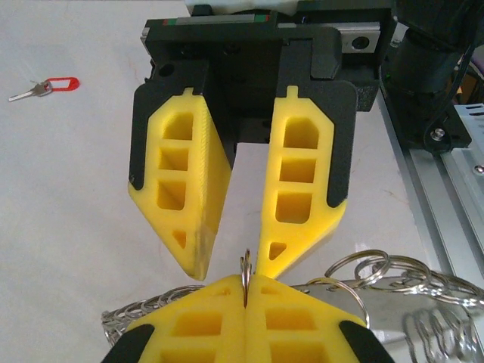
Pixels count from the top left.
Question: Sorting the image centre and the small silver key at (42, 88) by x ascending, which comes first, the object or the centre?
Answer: the object

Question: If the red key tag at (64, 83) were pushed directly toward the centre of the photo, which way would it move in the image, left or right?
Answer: right

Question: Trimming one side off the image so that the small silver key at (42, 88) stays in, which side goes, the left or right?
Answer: right

